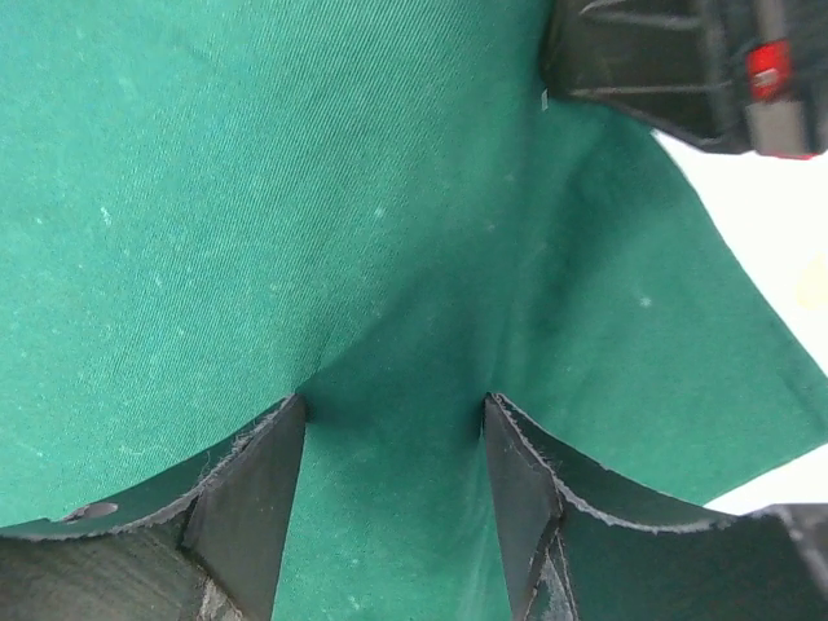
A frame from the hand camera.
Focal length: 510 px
Left or right of the claw is the green cloth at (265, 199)?
left
How far in front of the end effector tip, along its axis, is the green cloth? (Unit: m) Just the number.
0.026
